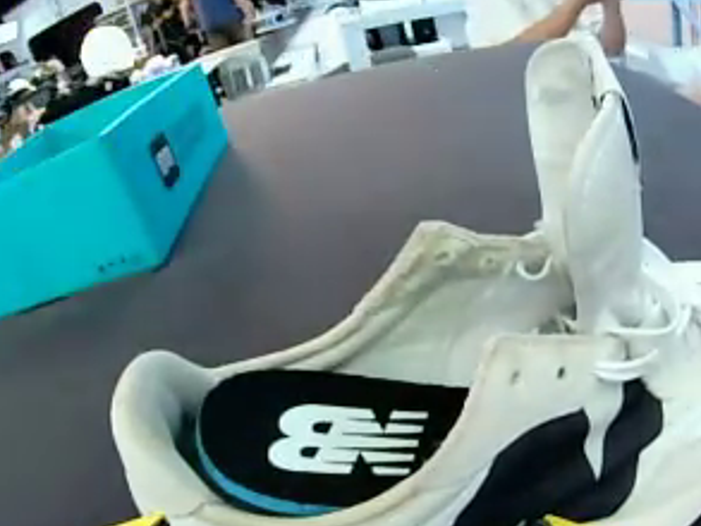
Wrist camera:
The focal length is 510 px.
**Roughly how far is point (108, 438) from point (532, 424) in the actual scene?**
Around 26.5 cm, point to point.

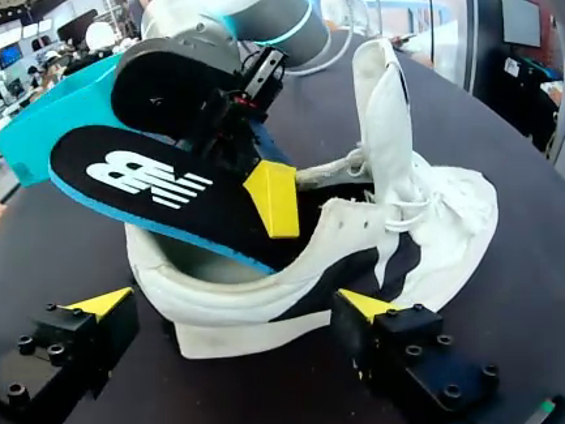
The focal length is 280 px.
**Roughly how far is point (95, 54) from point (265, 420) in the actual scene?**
Around 248.1 cm, point to point.

